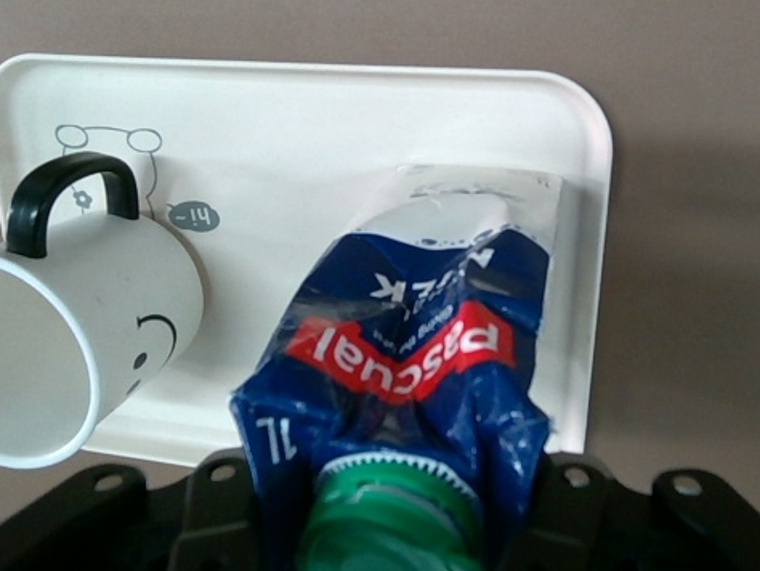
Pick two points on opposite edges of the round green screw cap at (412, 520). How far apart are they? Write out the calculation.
True span ~ 2.8 cm
Edge pixels: (308, 520), (480, 520)
Span in pixels = 480 - 308 = 172 px
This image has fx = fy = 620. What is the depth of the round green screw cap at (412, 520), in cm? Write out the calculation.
Distance = focal length * true span / span in pixels = 620 * 2.8 / 172 = 10.1 cm
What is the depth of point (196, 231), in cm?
31.2
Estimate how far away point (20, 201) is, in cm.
24.1
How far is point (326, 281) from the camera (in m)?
0.14
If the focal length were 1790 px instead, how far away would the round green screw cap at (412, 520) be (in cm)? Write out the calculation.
Distance = focal length * true span / span in pixels = 1790 * 2.8 / 172 = 29.1 cm
